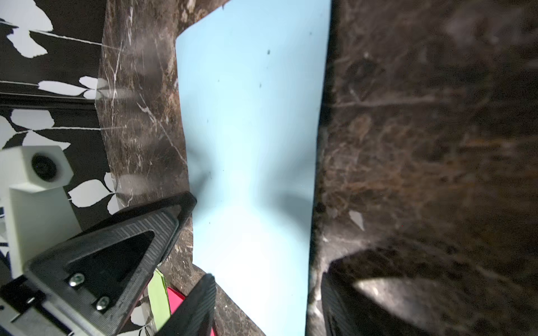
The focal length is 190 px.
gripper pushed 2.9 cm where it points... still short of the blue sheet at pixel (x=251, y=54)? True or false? true
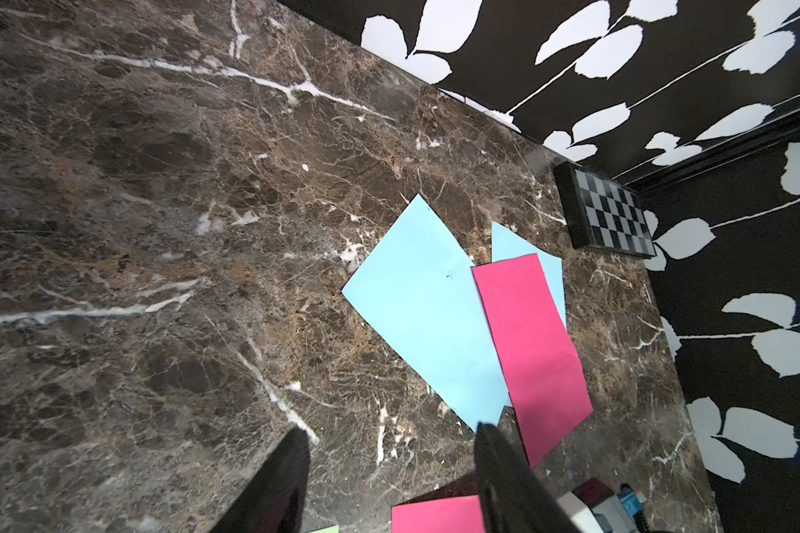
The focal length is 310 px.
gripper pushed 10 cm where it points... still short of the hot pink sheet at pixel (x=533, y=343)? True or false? true
